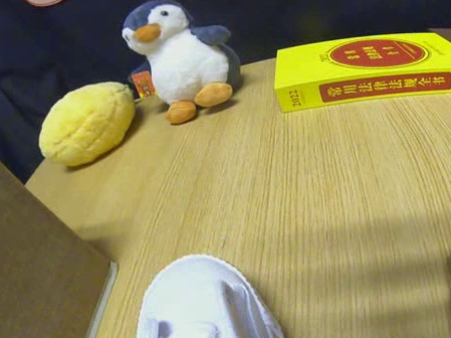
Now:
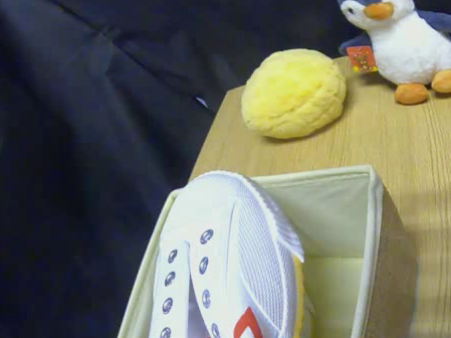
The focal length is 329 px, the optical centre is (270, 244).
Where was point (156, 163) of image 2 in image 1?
hidden
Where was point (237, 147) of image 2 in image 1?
[47, 175]
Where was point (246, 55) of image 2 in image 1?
hidden
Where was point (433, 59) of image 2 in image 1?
[195, 73]
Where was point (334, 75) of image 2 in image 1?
[111, 101]
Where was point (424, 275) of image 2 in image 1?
[118, 276]
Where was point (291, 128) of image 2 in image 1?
[71, 153]
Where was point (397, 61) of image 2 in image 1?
[162, 81]
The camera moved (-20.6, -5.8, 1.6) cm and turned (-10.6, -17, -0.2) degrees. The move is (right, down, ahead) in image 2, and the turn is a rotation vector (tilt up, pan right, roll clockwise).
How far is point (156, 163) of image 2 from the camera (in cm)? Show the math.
Same point in image 1: hidden, so can't triangulate
Depth by eye ~ 89.7 cm
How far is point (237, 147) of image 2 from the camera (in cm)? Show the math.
Same point in image 1: (47, 175)
Lens distortion: too large to triangulate
Depth by eye ~ 56.8 cm
